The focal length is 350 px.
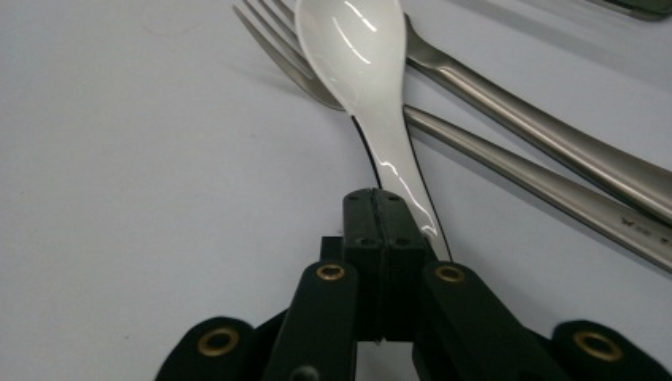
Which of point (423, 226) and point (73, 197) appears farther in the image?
point (73, 197)

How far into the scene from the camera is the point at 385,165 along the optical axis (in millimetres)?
100

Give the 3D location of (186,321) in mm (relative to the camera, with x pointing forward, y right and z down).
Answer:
(113, -49, 43)

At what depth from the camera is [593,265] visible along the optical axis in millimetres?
103

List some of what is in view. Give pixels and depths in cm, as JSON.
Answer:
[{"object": "white spoon", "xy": [360, 56], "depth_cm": 11.5}]

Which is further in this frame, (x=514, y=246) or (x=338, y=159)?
(x=338, y=159)

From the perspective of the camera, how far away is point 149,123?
146 mm

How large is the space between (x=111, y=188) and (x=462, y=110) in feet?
0.458

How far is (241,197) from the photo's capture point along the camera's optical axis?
12.7 cm

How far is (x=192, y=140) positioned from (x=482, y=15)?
132 mm

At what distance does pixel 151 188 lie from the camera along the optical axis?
0.439ft

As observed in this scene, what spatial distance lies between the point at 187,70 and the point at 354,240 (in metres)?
0.124

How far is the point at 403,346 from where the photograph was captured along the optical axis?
0.090 metres

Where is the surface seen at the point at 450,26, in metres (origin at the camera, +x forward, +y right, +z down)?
(0.145, 0.049, -0.070)

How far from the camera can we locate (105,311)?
0.118 meters

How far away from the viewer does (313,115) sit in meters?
0.137

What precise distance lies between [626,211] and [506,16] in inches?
3.52

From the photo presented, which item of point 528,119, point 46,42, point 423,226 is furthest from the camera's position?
point 46,42
